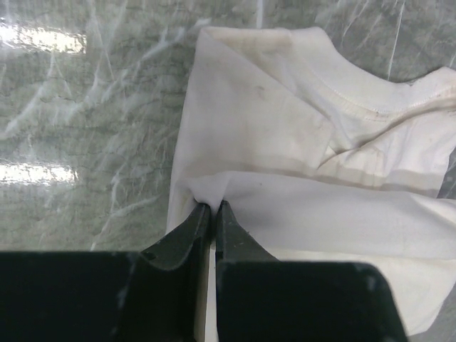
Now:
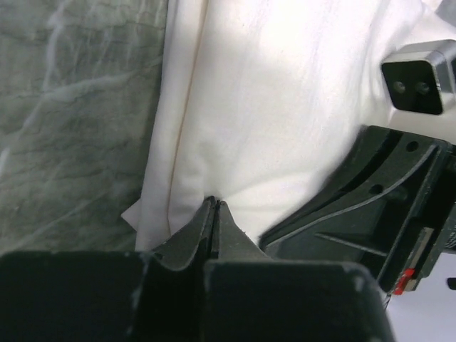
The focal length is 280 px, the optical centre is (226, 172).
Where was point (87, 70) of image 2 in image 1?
[133, 199]
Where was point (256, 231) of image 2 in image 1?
hidden
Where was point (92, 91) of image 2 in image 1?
[136, 208]
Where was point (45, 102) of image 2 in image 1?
[112, 218]
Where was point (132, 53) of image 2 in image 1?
[158, 184]
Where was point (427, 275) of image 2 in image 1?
out of view
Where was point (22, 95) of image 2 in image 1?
[100, 216]
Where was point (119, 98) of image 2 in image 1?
[152, 209]
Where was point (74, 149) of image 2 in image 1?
[128, 239]
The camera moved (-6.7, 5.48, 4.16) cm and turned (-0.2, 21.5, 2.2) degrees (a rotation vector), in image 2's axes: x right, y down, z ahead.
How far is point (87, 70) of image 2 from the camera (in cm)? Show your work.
In image 1: (133, 199)
Lens distortion: small
With the camera's turn undone = (133, 199) rotated by (0.2, -21.5, -2.2) degrees = (-6, 211)
Parallax in y = 211 - 70 = 141 px
Pixels from centre = 211 - 172 = 39 px
Depth = (focal length * move down - pixels from centre * move ahead) / parallax = (280 * 5.48 - 39 * 4.16) / 141 = (1534.4 - 162.24) / 141 = 1372.16 / 141 = 9.7 cm
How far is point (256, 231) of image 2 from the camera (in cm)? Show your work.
In image 1: hidden, so can't triangulate
Depth by eye: about 17.2 cm
